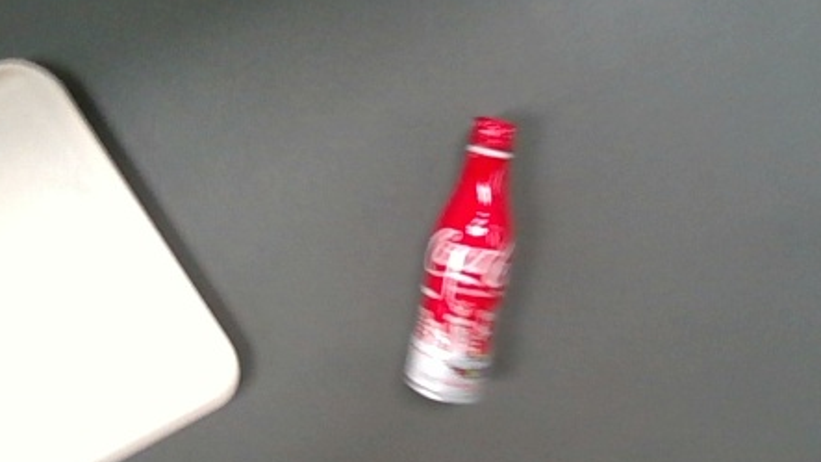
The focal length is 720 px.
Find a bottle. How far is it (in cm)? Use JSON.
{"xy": [467, 264], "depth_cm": 46.3}
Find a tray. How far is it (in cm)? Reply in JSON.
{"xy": [21, 303], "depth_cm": 51.4}
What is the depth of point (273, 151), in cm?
48.8
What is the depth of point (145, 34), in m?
0.468
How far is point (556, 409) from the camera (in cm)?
53.8
